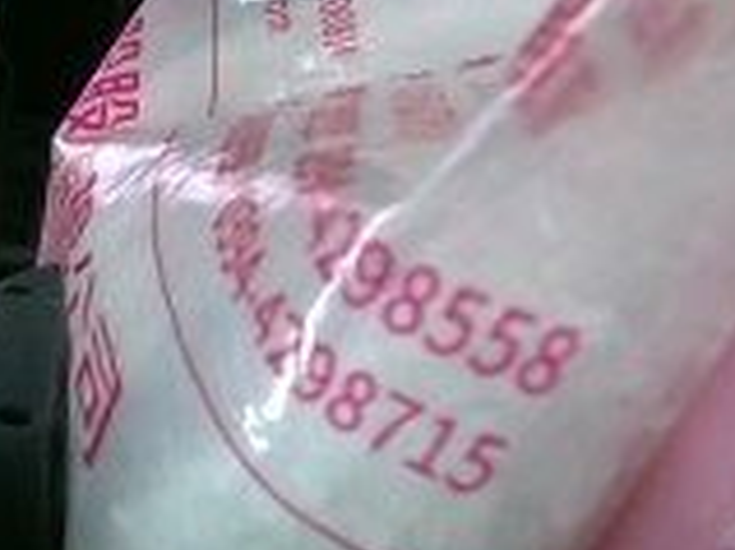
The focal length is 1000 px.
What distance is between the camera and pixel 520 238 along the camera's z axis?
6.5 centimetres

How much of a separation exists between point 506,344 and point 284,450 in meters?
0.016

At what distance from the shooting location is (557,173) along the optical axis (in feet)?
0.213

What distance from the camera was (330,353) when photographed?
0.219 feet

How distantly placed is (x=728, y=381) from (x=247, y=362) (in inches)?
1.18

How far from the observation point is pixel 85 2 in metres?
1.093

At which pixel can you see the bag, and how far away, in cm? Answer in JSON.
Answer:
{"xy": [455, 399], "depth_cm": 6.5}

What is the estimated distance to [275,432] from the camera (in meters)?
0.069

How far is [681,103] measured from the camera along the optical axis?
0.212ft

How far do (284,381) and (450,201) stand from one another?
0.016 meters

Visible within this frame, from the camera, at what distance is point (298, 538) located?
0.068 m

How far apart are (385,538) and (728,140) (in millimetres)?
32

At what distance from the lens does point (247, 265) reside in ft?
0.241

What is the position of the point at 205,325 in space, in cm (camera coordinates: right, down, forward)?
(-1.2, 0.4, 7.5)

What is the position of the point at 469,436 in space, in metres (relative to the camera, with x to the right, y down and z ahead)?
(0.006, 0.010, 0.066)
